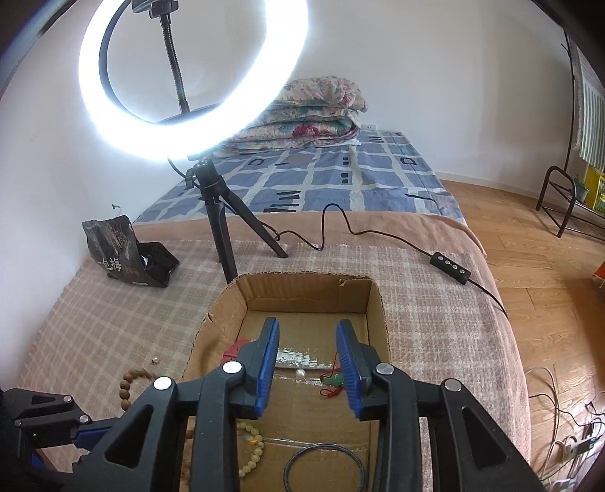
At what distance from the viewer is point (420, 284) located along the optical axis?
298 millimetres

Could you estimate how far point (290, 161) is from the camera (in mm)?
816

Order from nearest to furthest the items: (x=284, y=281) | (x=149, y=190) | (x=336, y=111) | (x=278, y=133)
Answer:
(x=284, y=281)
(x=149, y=190)
(x=336, y=111)
(x=278, y=133)

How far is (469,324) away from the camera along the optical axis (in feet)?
0.77

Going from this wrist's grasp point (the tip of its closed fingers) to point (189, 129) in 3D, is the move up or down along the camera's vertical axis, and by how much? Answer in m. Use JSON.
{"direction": "up", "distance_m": 0.168}

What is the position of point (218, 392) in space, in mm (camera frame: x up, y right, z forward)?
(-42, -28, 63)

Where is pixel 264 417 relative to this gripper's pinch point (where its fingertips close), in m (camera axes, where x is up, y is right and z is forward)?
(-0.117, -0.041, 0.063)

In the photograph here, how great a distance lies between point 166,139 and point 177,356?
26.3cm

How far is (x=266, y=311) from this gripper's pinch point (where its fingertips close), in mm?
174

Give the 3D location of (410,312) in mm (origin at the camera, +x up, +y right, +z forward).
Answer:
(-63, 133, 268)

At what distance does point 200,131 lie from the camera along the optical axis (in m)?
0.18

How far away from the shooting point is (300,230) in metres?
0.43

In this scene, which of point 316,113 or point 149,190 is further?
point 316,113

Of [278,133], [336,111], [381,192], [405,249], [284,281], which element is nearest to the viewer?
[284,281]

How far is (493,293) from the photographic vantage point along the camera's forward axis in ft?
0.88

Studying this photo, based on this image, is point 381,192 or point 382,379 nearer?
point 382,379

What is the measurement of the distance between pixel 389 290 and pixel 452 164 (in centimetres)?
146.5

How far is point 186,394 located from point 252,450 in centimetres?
16.5

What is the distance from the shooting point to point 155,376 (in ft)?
0.76

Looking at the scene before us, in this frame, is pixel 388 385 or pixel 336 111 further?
pixel 336 111

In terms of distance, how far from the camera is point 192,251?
42.2 cm

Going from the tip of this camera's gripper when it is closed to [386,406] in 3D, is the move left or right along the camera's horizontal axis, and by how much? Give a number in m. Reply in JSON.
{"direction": "right", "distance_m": 0.025}

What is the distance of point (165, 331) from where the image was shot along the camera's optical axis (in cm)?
28.6

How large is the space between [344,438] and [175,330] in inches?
10.23

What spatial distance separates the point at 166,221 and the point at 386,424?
685 mm

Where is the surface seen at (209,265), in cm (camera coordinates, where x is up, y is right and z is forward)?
(-0.4, -16.8, 38.7)

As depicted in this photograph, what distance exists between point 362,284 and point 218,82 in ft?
4.61
